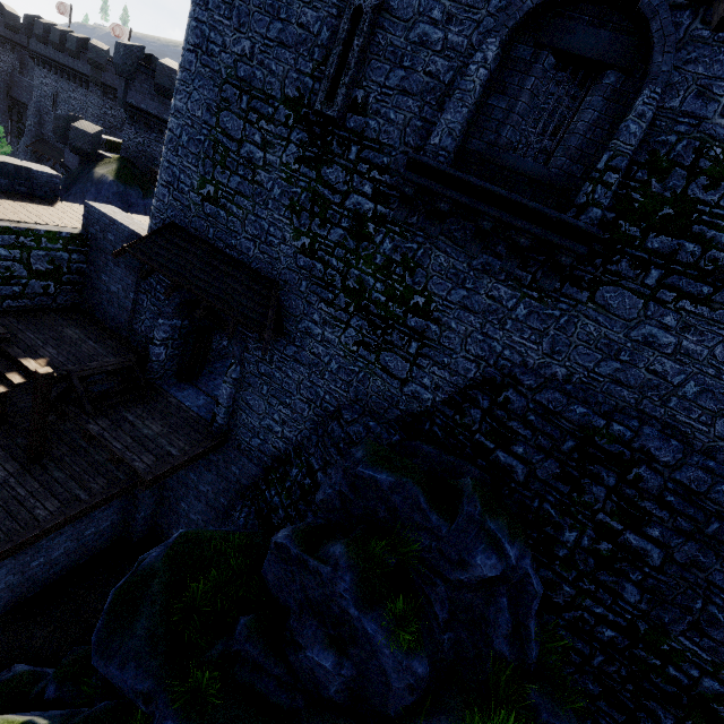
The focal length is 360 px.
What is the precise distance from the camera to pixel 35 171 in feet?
43.9

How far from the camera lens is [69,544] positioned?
38.9 feet

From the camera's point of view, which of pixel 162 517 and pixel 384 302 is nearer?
pixel 384 302

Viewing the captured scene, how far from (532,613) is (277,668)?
542 centimetres

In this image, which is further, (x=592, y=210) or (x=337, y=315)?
(x=337, y=315)

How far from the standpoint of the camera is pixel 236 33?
9305 millimetres

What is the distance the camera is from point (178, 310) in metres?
12.2

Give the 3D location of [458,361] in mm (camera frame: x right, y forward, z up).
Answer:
(2357, 8820, 14)

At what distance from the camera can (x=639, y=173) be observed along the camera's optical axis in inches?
268

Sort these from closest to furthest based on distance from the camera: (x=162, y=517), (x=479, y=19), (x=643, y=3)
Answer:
(x=643, y=3) → (x=479, y=19) → (x=162, y=517)

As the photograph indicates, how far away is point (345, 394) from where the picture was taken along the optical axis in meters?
10.2

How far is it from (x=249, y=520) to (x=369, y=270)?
8.36m

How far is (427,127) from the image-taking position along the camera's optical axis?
8.05 m

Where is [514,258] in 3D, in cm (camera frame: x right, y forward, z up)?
(325, 773, 221)

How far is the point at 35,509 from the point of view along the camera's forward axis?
393 inches

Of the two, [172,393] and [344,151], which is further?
[172,393]

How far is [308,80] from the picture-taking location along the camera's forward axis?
29.0ft

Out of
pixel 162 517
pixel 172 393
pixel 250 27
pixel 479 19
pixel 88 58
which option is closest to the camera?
pixel 479 19

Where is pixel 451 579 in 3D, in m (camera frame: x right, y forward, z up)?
(1.75, 7.05, -4.24)

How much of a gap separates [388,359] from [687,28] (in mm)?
8139

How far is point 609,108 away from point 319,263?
6.93 m

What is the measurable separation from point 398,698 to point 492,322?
7.69 m

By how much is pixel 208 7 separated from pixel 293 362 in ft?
31.4
